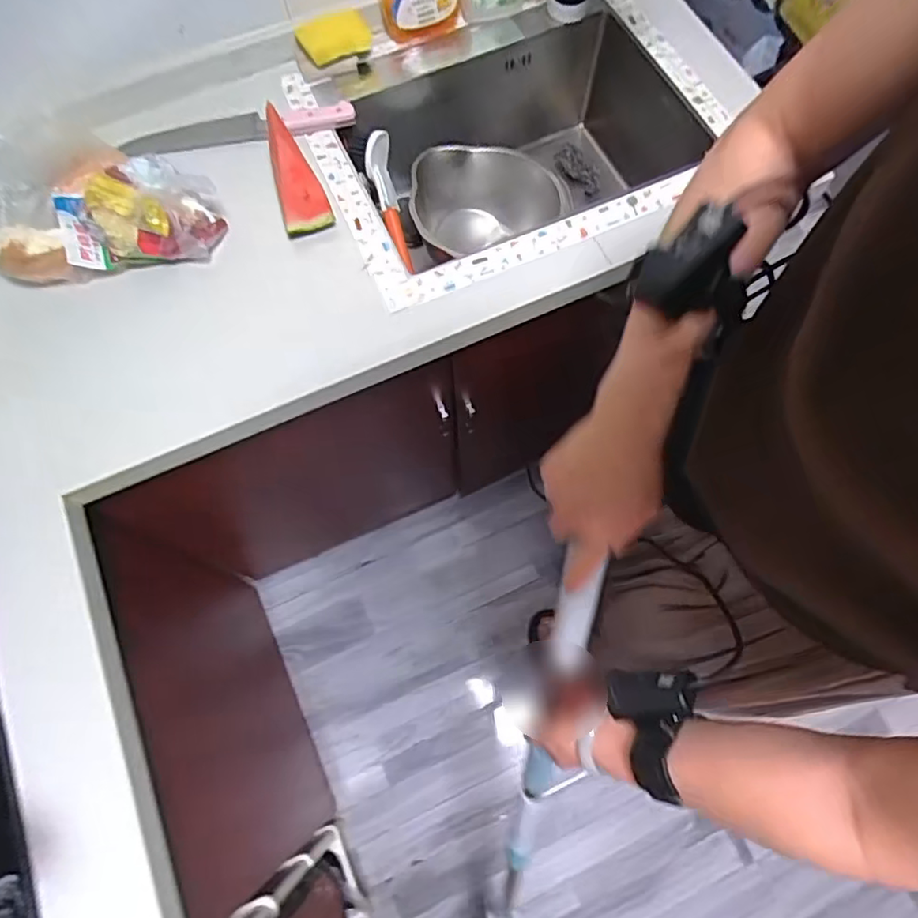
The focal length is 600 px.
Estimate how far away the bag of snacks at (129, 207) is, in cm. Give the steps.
Endpoints: (57, 221), (219, 203)
Physical size ≈ 19.2 cm
Size in the image = √((219 - 57)² + (221 - 203)²) = 163 px
Depth = focal length × physical size / size in the image = 600 × 19.2 / 163 = 70.7 cm
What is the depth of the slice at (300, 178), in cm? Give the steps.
Endpoints: (268, 102), (302, 236)
Physical size ≈ 15.9 cm
Size in the image = √((302 - 268)² + (236 - 102)²) = 138 px
Depth = focal length × physical size / size in the image = 600 × 15.9 / 138 = 69.1 cm
